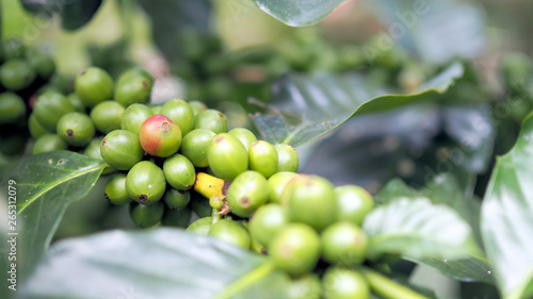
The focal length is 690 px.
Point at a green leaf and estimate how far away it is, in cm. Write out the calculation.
Pixel: (152, 268)
Endpoints: (37, 268), (287, 279)
Size in pixels = sqrt((287 - 37)^2 + (279 - 268)^2) = 250 px
Actual size ≈ 6.5 cm
Depth = focal length * actual size / size in pixels = 690 * 6.5 / 250 = 17.9 cm
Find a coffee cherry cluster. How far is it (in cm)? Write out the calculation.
Pixel: (183, 161)
Endpoints: (109, 165), (296, 154)
Size in pixels = sqrt((296 - 109)^2 + (165 - 154)^2) = 187 px
Actual size ≈ 6.1 cm
Depth = focal length * actual size / size in pixels = 690 * 6.1 / 187 = 22.5 cm
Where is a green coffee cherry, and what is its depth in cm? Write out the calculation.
Pixel: (295, 249)
Endpoints: (285, 270), (308, 226)
Size in pixels = sqrt((308 - 285)^2 + (270 - 226)^2) = 50 px
Actual size ≈ 1.3 cm
Depth = focal length * actual size / size in pixels = 690 * 1.3 / 50 = 17.9 cm
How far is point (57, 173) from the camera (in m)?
0.23
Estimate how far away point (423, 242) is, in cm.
18.1
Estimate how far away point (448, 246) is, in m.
0.18
